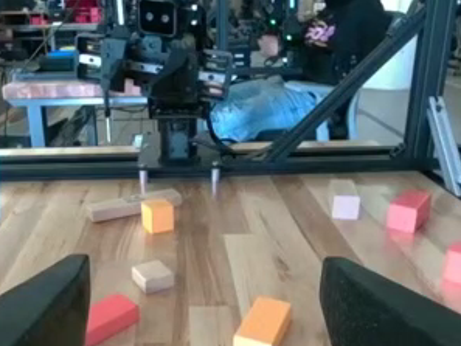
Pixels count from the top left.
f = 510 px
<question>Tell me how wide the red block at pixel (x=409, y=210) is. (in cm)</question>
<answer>roughly 4.6 cm</answer>
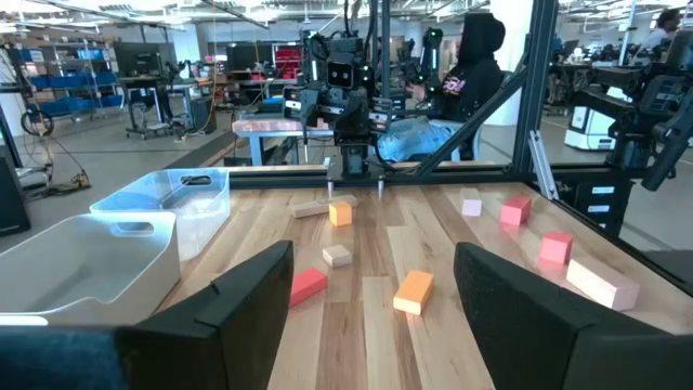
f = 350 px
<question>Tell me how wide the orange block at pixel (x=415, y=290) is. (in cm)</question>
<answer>roughly 3.0 cm</answer>
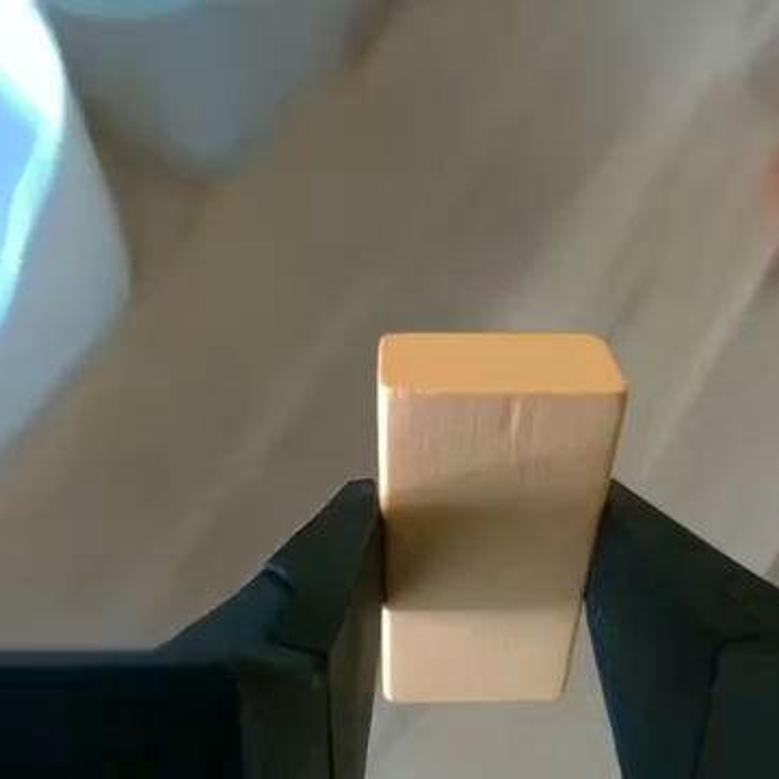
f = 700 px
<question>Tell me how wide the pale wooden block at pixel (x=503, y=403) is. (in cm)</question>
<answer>roughly 2.8 cm</answer>
